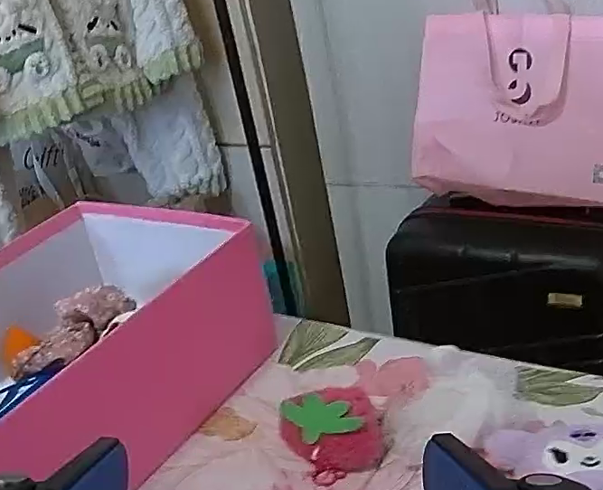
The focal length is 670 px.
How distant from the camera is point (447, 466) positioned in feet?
0.386

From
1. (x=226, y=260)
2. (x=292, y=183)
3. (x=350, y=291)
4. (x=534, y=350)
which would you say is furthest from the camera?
(x=292, y=183)

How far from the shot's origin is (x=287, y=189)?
1.443m

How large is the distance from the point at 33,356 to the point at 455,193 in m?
0.701

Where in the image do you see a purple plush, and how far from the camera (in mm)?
(588, 445), 327 mm

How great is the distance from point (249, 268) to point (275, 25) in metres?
0.961

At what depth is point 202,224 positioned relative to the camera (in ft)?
1.677

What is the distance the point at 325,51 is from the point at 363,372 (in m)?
0.758

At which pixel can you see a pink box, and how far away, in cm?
(164,354), 41.8 cm

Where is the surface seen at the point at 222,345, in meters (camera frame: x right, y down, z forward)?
(-0.055, 0.071, 0.469)

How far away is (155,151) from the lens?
1.397 meters

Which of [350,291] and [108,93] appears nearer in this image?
[108,93]

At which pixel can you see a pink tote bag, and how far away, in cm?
(521, 110), 88.0 cm

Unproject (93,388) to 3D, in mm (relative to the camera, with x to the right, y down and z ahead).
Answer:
(-120, 82, 370)

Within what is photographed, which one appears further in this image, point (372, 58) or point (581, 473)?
point (372, 58)

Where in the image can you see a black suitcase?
(512, 282)

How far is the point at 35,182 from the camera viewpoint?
1629 mm

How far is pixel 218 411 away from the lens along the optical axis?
47.1 centimetres

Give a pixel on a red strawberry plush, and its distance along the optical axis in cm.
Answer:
(333,422), 39.1 cm

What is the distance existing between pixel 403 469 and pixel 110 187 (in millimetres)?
1457

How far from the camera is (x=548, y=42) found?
0.852 m

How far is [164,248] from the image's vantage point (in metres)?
0.547
